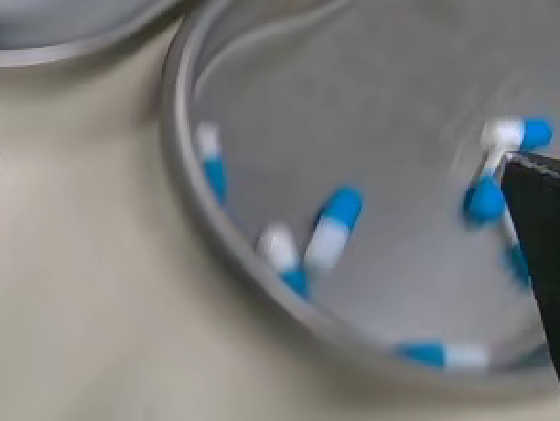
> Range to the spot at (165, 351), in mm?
150 millimetres
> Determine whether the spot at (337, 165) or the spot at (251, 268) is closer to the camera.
the spot at (251, 268)
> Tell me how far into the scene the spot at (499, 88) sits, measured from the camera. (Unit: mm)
208 millimetres
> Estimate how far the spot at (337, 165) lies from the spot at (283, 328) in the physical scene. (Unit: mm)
42 millimetres
